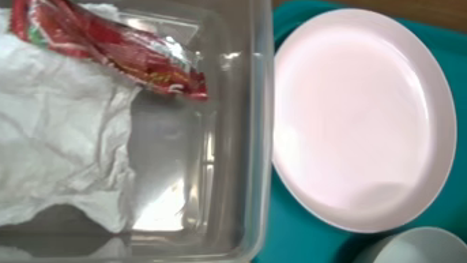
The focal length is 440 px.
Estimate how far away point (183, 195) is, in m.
0.33
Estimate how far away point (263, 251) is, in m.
0.35
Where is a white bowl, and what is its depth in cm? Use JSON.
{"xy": [364, 97], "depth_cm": 38.7}
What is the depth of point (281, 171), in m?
0.34
